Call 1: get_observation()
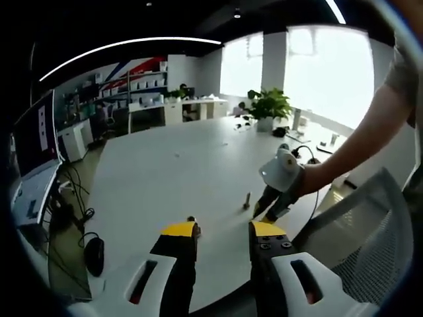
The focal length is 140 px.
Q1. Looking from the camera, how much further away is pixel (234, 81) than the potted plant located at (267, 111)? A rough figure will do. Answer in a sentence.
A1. Along the depth axis, pixel (234, 81) lies beyond the potted plant located at (267, 111) by 2.9 metres.

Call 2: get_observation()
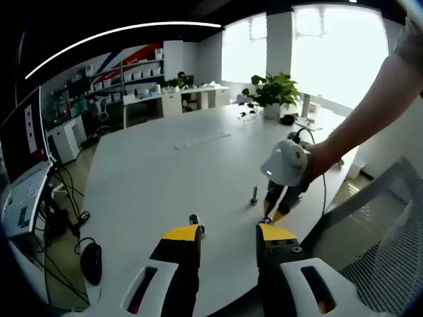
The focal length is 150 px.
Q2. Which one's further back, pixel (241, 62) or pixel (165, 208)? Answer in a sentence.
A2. Out of pixel (241, 62) and pixel (165, 208), the one further from the camera is pixel (241, 62).

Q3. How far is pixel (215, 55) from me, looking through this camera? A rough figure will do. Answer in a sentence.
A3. From where the picture was taken, pixel (215, 55) is about 4.3 metres away.

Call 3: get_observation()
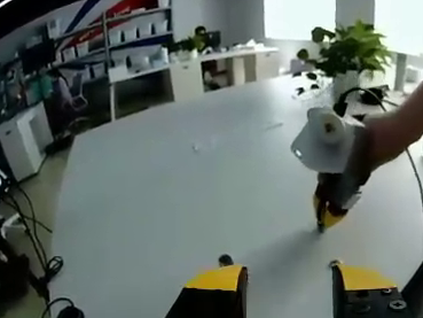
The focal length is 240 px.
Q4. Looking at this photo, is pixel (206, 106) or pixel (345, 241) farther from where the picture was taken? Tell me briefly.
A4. For pixel (206, 106) versus pixel (345, 241), the deeper object is pixel (206, 106).

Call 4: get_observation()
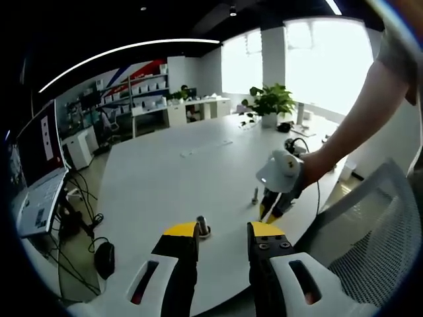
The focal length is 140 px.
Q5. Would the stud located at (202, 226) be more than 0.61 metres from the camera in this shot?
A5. no

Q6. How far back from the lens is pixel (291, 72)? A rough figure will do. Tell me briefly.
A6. Pixel (291, 72) appears at a camera distance of 2.2 metres.

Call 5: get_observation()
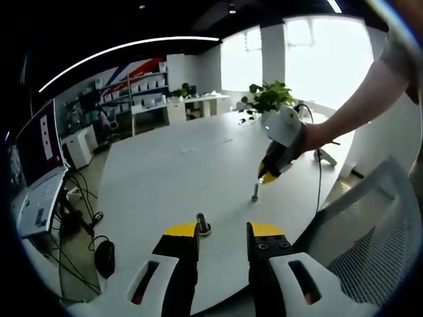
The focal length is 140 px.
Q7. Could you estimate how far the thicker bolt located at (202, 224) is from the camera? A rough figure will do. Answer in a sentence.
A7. Along the camera's viewing axis, the thicker bolt located at (202, 224) is 0.3 metres out.

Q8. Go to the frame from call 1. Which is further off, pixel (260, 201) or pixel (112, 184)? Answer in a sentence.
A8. Comparing pixel (112, 184) and pixel (260, 201), the more distant object is pixel (112, 184).

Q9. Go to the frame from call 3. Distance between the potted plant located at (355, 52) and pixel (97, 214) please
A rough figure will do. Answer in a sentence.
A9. The Euclidean distance from the potted plant located at (355, 52) to pixel (97, 214) measures 1.1 metres.

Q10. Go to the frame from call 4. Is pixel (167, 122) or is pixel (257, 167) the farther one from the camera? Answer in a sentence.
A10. Seen from the camera, of pixel (167, 122) and pixel (257, 167) the further one is pixel (167, 122).

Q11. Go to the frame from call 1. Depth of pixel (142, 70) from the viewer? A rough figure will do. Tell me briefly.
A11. The camera sees pixel (142, 70) at a depth of 4.2 metres.

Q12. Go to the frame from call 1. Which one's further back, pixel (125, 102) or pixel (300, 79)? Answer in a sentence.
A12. Ranking pixel (125, 102) and pixel (300, 79) by depth, the farther comes out as pixel (125, 102).

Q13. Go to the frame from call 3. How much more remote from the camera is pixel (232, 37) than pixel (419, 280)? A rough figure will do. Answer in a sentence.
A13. The depth of pixel (232, 37) exceeds that of pixel (419, 280) by 5.3 metres.

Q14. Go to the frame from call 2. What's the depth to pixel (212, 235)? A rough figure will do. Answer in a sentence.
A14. The estimated depth of pixel (212, 235) from the camera is 0.3 metres.

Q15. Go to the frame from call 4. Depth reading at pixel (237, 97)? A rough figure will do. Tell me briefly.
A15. The camera is separated from pixel (237, 97) by 4.0 metres.

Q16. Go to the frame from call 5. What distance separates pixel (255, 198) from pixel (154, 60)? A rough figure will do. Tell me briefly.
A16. distance from pixel (255, 198) to pixel (154, 60) is roughly 6.4 metres

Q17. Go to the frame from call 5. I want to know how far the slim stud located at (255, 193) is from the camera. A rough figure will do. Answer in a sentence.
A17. As far as I can tell, the slim stud located at (255, 193) is 0.4 metres from the camera.

